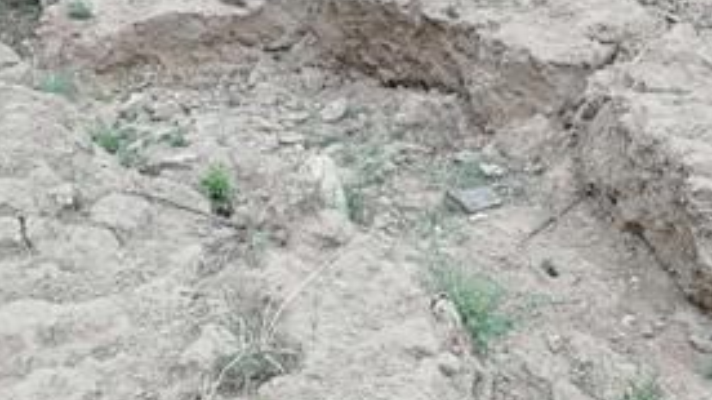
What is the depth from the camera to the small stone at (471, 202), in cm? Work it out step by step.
Edges: (450, 204), (500, 197)
Physical size parallel to the image plane ~ 20.5 cm
Size in pixels = sqrt((500 - 450)**2 + (204 - 197)**2) = 50 px
Focal length ~ 1090 px
Distance from the camera = focal length * physical size / size in pixels = 1090 * 20.5 / 50 = 446.9 cm
